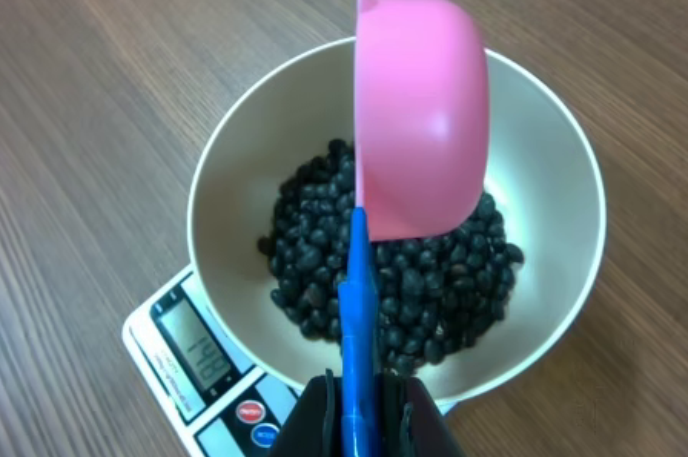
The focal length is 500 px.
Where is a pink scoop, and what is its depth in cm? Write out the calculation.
Position in the image: (421, 62)
Endpoints: (355, 116), (487, 116)
Apparent span = 487 − 355 = 132 px
True span ≈ 3.3 cm
Distance from the camera = focal length × true span ÷ apparent span = 500 × 3.3 ÷ 132 = 12.5 cm
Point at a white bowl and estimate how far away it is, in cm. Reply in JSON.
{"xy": [291, 114], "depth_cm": 24.8}
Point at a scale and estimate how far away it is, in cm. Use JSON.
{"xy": [226, 402], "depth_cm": 25.6}
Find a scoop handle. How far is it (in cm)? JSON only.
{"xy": [355, 290], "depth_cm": 9.0}
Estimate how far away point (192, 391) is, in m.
0.26
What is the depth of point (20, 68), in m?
0.39
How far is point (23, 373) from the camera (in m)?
0.29
